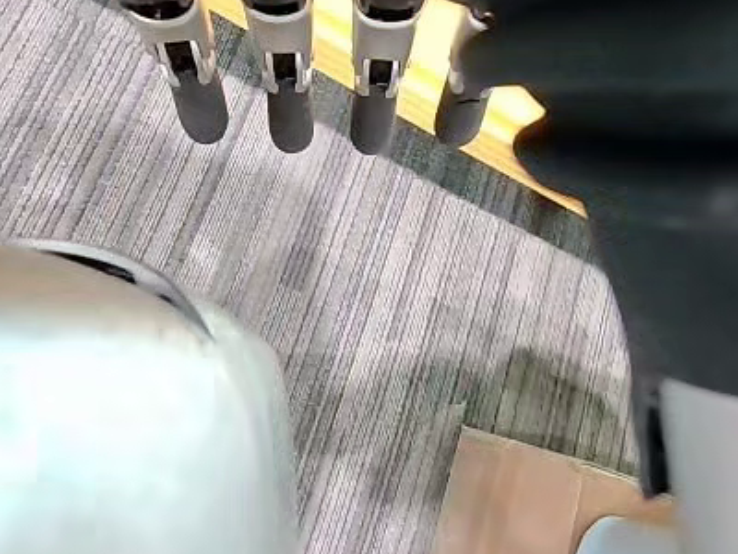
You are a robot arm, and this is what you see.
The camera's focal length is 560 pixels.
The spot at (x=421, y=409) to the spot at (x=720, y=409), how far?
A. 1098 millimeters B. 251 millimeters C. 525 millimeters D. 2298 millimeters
C
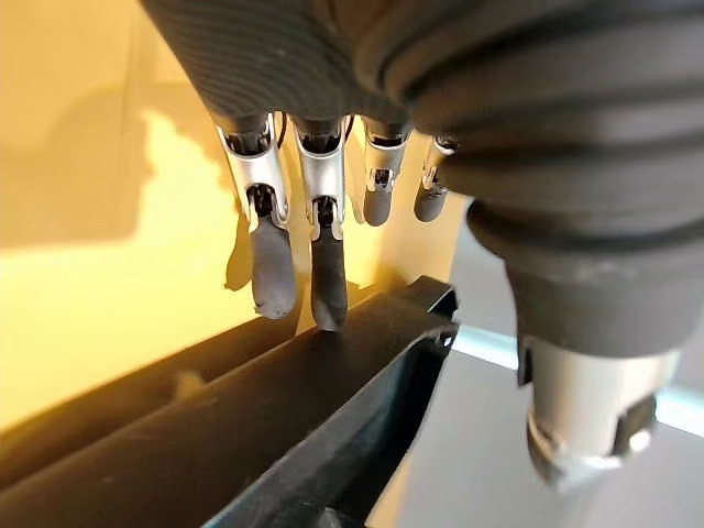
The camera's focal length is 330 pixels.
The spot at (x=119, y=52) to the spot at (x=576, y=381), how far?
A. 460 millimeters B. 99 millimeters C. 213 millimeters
B
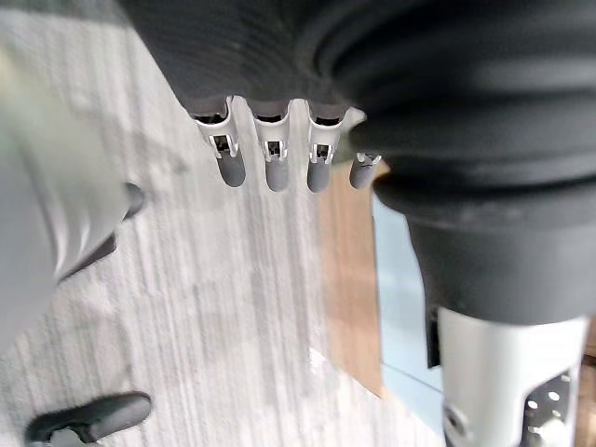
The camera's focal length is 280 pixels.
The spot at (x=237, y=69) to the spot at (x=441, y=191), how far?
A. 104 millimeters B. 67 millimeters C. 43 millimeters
B
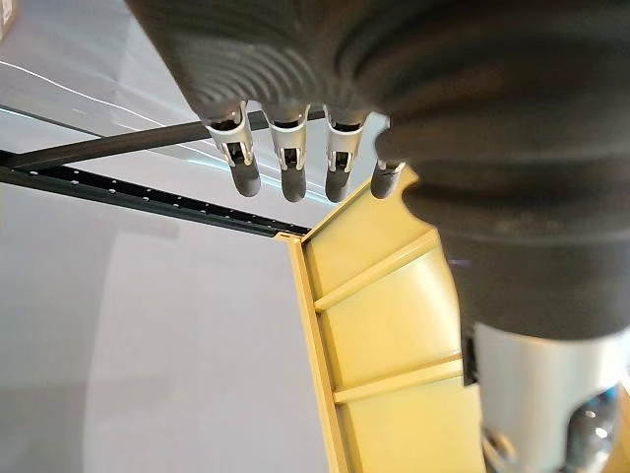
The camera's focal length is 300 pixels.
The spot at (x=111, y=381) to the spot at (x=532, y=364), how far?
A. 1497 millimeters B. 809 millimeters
B
